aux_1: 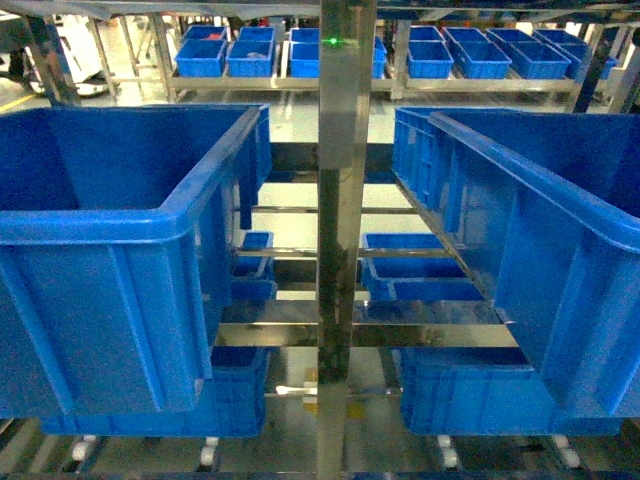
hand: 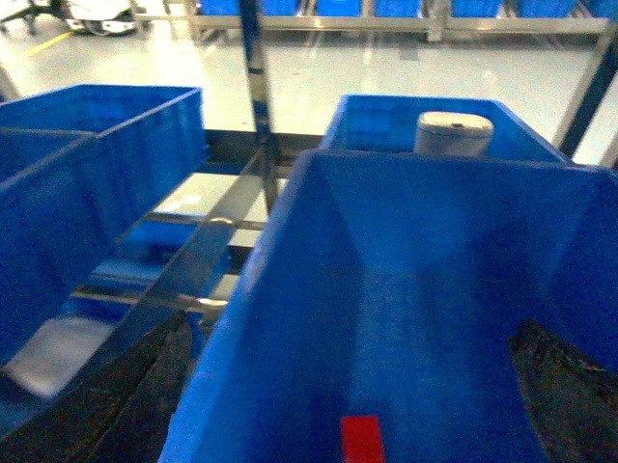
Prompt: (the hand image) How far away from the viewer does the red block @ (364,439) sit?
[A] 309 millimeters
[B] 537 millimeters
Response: A

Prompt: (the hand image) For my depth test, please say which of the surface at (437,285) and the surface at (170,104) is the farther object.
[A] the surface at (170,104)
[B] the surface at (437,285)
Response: A

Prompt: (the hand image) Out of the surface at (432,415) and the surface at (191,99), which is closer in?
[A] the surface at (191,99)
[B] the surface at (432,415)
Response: B

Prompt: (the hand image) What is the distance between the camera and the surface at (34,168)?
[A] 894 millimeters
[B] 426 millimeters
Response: B

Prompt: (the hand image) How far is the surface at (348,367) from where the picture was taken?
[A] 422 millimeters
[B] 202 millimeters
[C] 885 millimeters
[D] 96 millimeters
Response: A

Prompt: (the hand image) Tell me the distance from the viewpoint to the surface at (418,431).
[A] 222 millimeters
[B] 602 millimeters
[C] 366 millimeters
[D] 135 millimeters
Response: C

